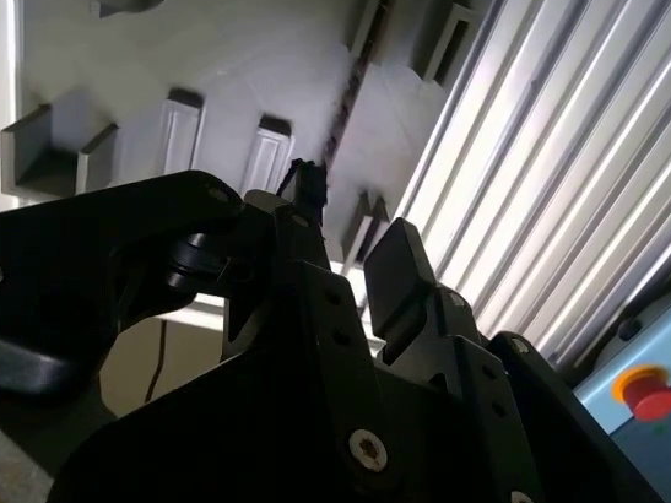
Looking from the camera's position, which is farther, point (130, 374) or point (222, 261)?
point (130, 374)

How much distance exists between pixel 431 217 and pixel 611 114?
0.114 meters

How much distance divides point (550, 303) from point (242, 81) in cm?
25.2

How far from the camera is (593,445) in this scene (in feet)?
0.289

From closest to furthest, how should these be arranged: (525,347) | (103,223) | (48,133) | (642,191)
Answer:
(103,223), (525,347), (48,133), (642,191)

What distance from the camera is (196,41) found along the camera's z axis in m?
0.228

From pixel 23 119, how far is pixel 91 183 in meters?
0.042

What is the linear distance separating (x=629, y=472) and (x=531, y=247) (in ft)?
0.792

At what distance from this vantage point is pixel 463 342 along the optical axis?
0.316 feet

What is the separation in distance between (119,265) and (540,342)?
34.2 centimetres

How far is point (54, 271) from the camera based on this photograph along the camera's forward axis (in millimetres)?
71

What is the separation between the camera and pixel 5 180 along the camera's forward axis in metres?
0.225

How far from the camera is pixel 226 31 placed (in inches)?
8.89

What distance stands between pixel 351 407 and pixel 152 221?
50 mm

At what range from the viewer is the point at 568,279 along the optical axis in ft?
1.076

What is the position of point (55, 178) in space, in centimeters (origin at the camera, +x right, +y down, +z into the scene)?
(-14.2, -3.7, 24.4)

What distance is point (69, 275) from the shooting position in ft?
0.235

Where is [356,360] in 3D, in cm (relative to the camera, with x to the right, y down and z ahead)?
(0.3, 1.7, 7.6)

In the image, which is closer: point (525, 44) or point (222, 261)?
point (222, 261)

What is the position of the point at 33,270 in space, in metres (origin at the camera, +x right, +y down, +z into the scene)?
(-0.044, 0.003, 0.070)

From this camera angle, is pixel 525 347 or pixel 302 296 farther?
pixel 525 347

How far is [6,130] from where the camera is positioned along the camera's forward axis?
0.214 m

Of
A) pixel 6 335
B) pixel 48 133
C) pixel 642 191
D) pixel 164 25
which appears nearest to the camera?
pixel 6 335
